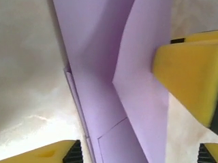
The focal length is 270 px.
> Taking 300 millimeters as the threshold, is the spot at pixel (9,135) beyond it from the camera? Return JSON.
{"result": false}
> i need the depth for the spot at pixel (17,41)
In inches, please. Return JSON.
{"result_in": 4.2}
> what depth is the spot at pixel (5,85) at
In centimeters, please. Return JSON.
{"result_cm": 10.8}
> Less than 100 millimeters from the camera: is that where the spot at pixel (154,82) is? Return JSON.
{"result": false}
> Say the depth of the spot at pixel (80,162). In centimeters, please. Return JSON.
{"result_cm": 9.8}
